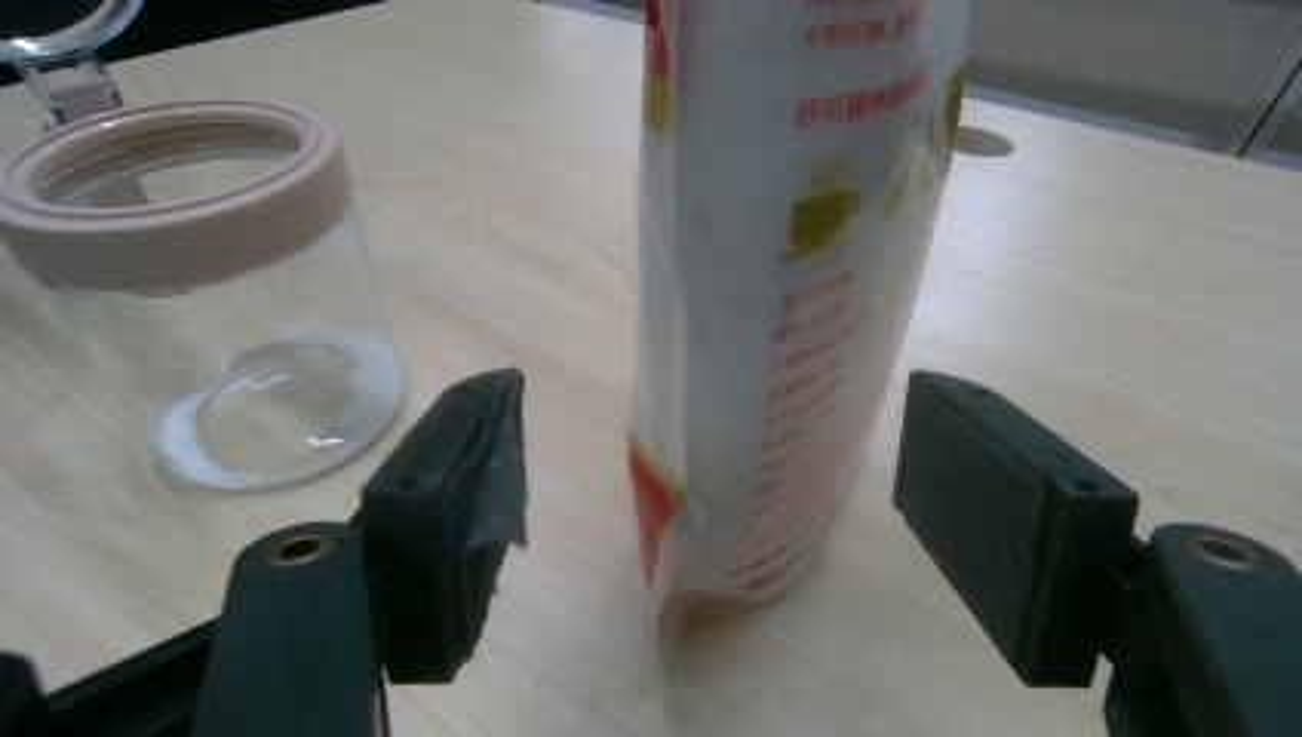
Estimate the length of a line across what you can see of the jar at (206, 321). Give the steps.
True size ≈ 11.3 cm
Opposite edges: (149, 108), (251, 488)
Size in the image = √((251 − 149)² + (488 − 108)²) = 393 px
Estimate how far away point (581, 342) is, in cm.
26.0
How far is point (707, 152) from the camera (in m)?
0.092
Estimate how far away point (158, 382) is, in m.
0.176
